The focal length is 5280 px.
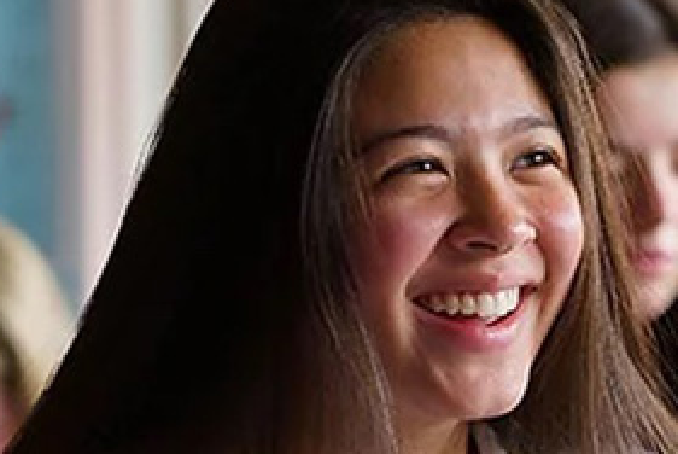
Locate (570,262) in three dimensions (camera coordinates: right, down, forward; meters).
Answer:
(0.18, 0.03, 4.21)

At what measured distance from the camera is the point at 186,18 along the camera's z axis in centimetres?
949

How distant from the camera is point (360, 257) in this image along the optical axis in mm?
4098

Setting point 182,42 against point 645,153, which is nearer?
point 645,153

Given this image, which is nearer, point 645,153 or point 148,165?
point 148,165

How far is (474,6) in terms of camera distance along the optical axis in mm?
4205

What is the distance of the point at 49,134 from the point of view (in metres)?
9.35

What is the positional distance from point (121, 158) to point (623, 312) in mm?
5060

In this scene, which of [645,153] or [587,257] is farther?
[645,153]

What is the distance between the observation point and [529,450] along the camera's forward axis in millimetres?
4329

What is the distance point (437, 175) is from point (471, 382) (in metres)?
0.16

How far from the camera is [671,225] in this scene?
257 inches

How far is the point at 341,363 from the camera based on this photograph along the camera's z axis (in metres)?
4.03

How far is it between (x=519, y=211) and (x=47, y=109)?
17.3 feet

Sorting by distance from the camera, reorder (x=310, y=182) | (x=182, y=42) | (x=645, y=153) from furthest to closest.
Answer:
(x=182, y=42)
(x=645, y=153)
(x=310, y=182)

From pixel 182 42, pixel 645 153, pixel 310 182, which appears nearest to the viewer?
pixel 310 182

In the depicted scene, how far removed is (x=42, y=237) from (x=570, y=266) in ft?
17.1

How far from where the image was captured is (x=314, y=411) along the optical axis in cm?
404

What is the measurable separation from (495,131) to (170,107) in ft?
0.89

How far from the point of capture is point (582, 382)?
433 centimetres

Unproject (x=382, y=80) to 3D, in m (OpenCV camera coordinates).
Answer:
(0.03, -0.11, 4.07)

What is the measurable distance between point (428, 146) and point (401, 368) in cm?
18

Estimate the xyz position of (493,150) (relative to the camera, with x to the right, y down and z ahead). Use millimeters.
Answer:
(120, -59, 4103)
